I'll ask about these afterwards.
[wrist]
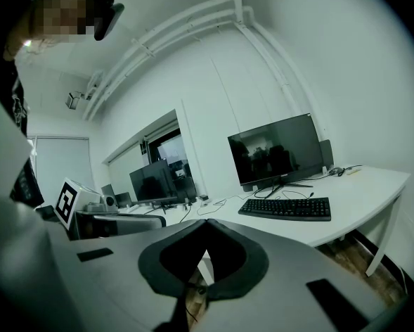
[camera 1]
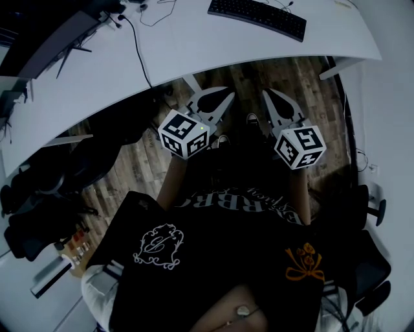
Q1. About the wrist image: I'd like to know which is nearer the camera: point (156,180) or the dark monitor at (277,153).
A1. The dark monitor at (277,153)

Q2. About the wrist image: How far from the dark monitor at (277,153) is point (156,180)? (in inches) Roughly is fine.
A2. 40 inches

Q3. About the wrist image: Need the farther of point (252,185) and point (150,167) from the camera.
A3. Point (150,167)

